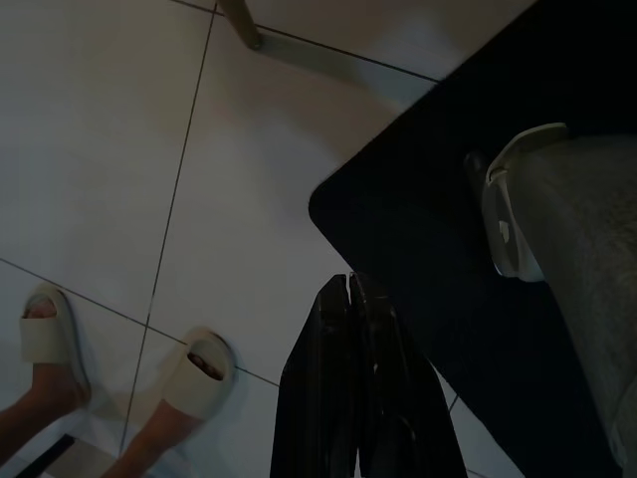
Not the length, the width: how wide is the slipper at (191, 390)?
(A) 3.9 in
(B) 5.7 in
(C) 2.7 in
A
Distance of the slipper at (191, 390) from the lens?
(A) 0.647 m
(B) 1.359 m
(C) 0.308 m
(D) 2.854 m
A
